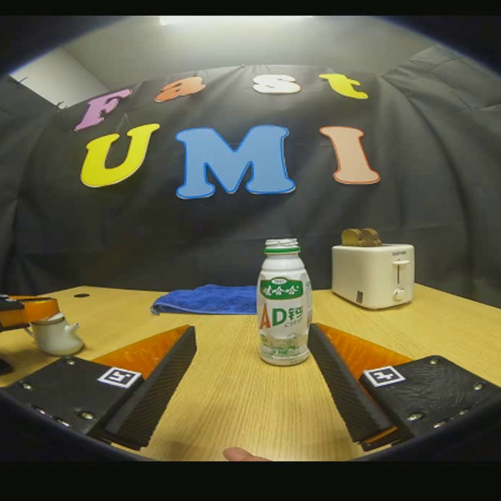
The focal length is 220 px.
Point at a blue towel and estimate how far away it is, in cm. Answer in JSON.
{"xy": [212, 299], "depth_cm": 48.7}
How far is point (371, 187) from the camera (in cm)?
57.5
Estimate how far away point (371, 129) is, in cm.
53.9
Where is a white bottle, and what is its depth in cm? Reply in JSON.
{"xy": [284, 285], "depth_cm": 22.6}
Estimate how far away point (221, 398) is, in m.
0.180
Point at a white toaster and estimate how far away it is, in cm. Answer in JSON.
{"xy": [371, 269], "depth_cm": 39.2}
